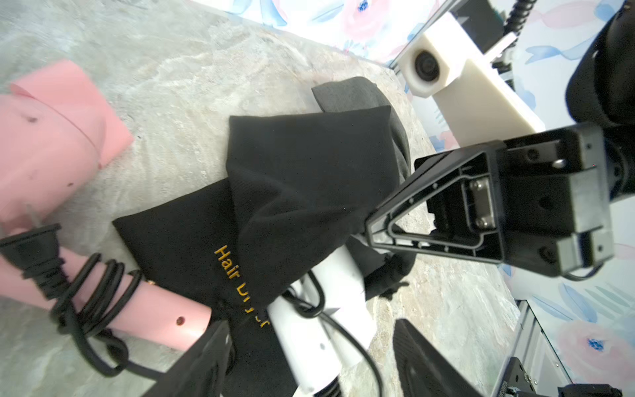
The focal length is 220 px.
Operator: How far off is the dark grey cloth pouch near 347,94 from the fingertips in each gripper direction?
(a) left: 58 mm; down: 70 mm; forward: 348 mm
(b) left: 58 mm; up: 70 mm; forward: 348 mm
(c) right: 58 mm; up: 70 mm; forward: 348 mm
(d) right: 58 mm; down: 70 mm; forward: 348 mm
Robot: c
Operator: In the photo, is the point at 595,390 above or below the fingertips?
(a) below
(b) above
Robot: a
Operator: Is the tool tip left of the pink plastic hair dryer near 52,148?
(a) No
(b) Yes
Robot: a
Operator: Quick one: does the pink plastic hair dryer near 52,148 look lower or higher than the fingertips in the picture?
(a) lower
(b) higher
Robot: b
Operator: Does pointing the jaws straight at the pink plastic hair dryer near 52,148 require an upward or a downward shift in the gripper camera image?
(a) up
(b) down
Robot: a
